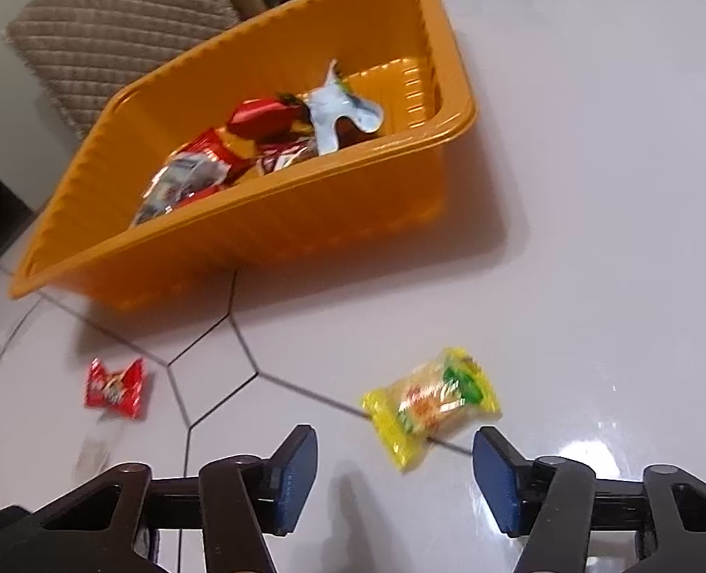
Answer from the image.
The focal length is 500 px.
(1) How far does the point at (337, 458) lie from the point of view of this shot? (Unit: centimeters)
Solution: The camera sees the point at (337, 458) at a depth of 19.5 cm.
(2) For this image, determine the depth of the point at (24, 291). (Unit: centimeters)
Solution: Seen from the camera, the point at (24, 291) lies at a depth of 25.0 cm.
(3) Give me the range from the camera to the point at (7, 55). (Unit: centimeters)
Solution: The camera sees the point at (7, 55) at a depth of 96.0 cm.
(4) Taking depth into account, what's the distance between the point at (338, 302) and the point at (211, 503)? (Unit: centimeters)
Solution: From the point at (338, 302) to the point at (211, 503) it is 16.5 cm.
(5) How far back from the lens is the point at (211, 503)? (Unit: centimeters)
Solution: The camera sees the point at (211, 503) at a depth of 7.8 cm.
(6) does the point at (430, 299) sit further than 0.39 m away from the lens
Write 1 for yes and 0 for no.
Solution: 0
